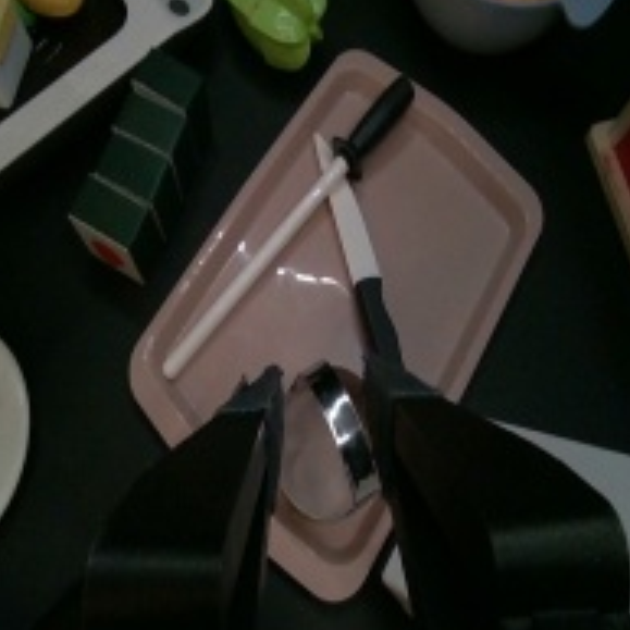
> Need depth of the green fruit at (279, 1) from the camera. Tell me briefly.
Roughly 0.312 m from the viewpoint.
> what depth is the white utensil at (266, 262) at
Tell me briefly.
Close to 0.294 m.
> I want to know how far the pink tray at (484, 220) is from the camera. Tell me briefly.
Roughly 0.316 m.
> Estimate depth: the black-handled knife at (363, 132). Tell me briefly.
The black-handled knife at (363, 132) sits about 0.309 m away.
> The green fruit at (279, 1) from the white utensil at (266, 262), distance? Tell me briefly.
Best guess: 0.122 m.
